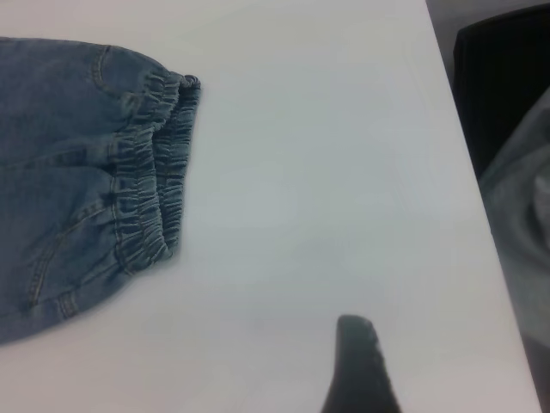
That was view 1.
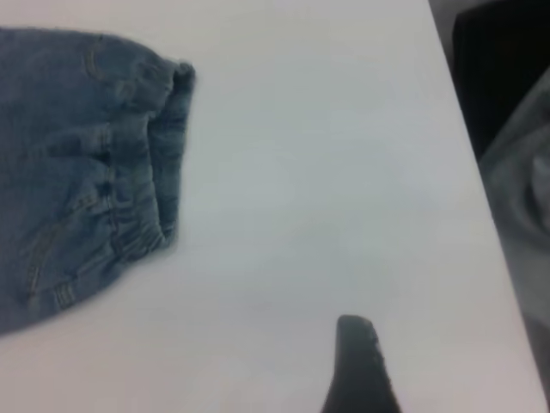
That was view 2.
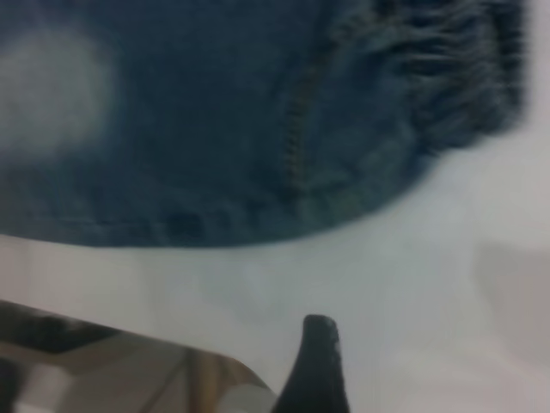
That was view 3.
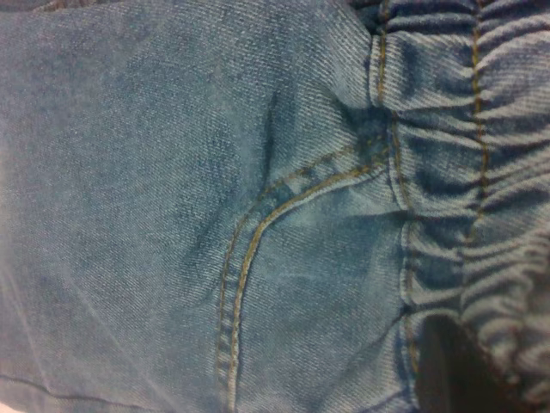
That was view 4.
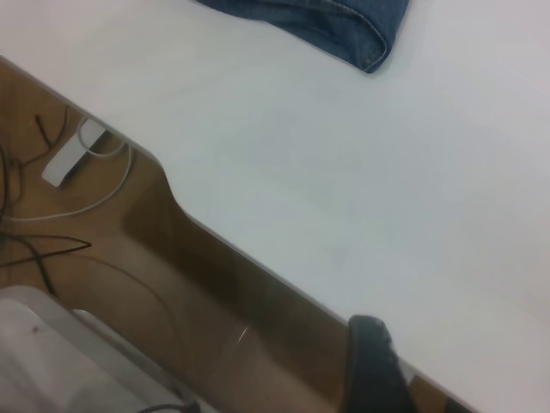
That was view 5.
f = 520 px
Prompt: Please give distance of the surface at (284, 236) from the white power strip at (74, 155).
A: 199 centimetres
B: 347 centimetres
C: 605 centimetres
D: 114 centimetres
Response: D

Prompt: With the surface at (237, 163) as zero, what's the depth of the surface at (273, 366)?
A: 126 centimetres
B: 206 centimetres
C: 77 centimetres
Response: C

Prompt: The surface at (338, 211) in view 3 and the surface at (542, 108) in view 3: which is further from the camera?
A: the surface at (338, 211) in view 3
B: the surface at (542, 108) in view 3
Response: A

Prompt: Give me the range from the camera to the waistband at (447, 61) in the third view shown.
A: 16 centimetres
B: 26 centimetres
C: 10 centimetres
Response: B

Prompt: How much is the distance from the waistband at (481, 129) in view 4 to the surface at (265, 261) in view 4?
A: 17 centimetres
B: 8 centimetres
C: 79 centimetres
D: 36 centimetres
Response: B

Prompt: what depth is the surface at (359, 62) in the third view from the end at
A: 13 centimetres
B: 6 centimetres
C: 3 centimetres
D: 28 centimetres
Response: D

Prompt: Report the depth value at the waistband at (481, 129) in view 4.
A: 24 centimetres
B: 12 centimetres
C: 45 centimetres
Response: B

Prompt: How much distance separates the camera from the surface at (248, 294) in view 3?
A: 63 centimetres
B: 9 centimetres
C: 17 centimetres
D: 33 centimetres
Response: D

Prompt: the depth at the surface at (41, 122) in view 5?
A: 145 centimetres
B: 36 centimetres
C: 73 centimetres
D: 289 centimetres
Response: A

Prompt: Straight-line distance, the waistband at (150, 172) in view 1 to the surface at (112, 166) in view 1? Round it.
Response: 4 centimetres

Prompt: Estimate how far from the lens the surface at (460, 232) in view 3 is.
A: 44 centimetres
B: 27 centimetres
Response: B

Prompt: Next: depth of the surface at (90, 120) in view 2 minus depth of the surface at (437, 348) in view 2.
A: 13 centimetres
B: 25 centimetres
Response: A

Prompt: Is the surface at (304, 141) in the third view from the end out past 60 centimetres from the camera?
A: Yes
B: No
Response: B

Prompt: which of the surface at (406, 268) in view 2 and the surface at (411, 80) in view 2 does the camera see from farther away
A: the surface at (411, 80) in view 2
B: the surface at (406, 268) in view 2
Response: A

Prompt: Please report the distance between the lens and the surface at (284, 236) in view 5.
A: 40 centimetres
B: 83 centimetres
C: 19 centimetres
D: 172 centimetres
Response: A

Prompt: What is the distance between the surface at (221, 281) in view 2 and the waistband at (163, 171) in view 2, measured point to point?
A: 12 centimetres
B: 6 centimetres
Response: A

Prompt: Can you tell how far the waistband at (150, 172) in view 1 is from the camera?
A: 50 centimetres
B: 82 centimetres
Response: A

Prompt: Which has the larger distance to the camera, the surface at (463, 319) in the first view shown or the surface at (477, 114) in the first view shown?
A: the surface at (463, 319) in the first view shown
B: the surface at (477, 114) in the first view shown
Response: B

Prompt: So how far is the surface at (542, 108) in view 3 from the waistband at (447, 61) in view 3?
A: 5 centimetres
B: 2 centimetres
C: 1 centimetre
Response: A

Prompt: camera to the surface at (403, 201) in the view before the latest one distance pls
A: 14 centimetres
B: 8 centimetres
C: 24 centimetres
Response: A

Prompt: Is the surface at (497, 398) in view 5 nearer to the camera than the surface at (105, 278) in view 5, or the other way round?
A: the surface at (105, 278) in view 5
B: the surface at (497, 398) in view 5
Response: B

